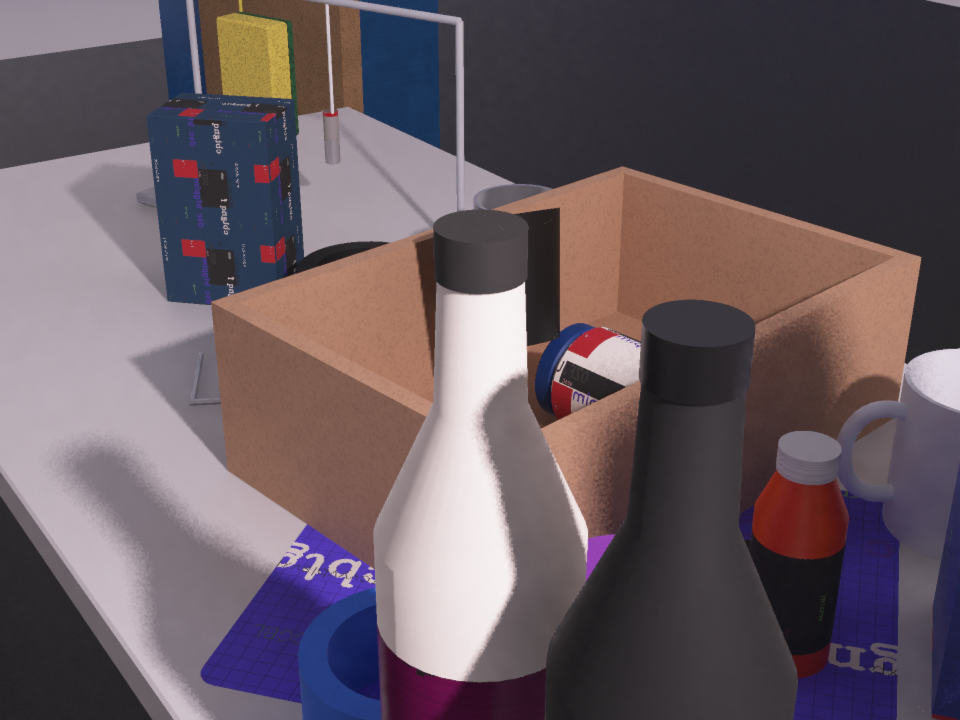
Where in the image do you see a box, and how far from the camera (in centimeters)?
(225,193), 104.8 centimeters

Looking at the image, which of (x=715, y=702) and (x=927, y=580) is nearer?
(x=715, y=702)

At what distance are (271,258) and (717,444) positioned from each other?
75.5 centimetres

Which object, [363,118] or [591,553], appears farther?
[363,118]

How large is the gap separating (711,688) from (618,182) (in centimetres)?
69.5

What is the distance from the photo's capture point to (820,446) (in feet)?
2.11

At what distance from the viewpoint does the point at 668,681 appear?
0.37 metres

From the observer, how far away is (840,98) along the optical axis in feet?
14.34

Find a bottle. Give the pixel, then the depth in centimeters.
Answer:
(476,504), 43.4 centimeters

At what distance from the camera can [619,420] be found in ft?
2.27

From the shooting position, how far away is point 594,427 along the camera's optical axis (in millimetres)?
679

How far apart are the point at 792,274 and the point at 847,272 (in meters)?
0.04

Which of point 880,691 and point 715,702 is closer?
point 715,702

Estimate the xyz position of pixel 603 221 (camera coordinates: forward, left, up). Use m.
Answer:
(1.028, -0.096, 0.107)

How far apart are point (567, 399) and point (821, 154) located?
317.7 centimetres

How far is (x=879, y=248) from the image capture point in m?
0.89

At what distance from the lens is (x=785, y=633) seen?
66.7 cm

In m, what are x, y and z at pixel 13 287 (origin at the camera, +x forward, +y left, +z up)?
(1.131, 0.398, 0.062)

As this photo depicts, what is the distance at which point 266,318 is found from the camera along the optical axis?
787mm
